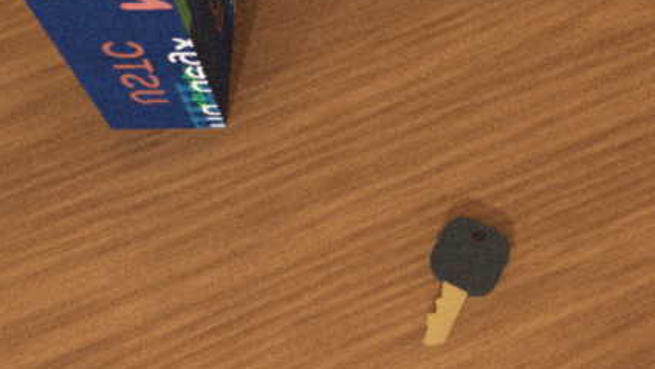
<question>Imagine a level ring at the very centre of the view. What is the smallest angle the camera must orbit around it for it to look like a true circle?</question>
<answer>23°</answer>
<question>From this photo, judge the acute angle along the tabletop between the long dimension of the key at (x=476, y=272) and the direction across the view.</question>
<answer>61°</answer>
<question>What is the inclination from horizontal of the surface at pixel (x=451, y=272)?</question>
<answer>1°</answer>
